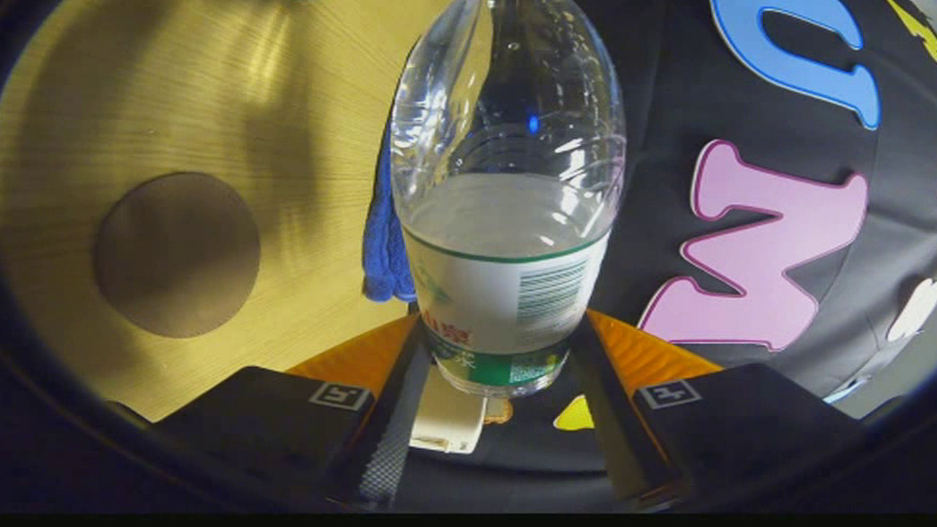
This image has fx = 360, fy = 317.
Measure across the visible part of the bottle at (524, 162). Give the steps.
Actual span: about 6.4 cm
Edge pixels: (391, 162), (624, 162)
Span in the image = 624 - 391 = 233 px
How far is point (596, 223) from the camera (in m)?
0.09
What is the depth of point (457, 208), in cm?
9.0
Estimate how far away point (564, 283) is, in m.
0.10
